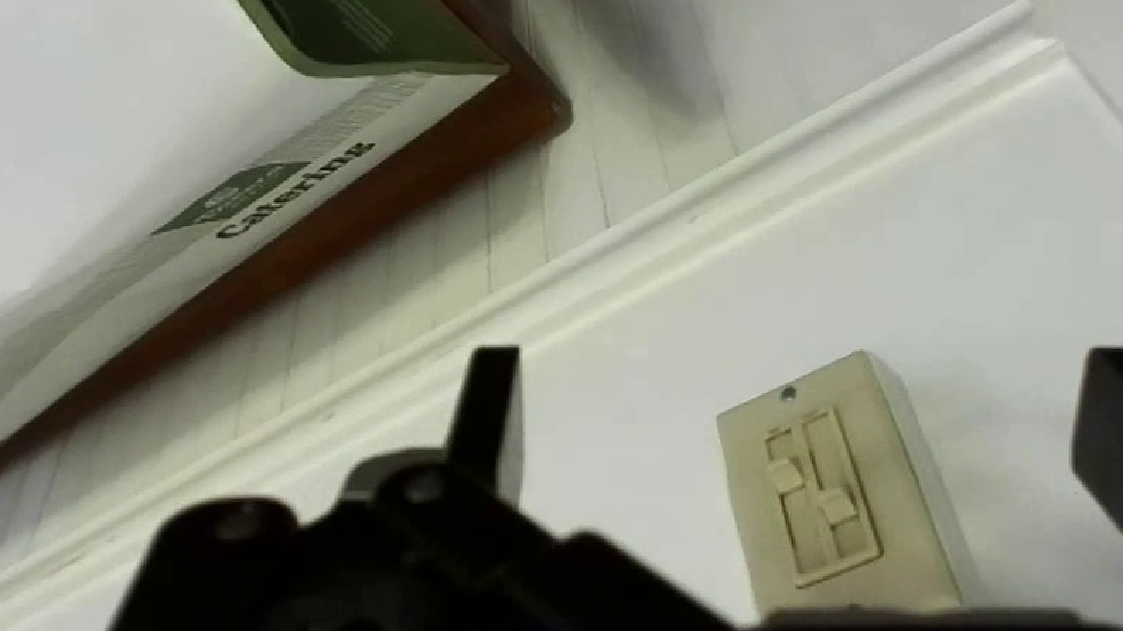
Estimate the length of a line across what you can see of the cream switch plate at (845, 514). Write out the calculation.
True span ~ 7.5 cm
Edges: (737, 521), (934, 473)
Apparent span = sqrt((934 - 737)**2 + (521 - 473)**2) = 203 px
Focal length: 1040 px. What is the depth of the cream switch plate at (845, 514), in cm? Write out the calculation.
Depth = focal length * true span / apparent span = 1040 * 7.5 / 203 = 38.4 cm
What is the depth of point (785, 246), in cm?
53.3
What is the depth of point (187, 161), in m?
0.476
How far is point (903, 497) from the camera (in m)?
0.367
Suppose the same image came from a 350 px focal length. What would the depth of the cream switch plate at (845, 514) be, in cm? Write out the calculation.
Depth = focal length * true span / apparent span = 350 * 7.5 / 203 = 12.9 cm
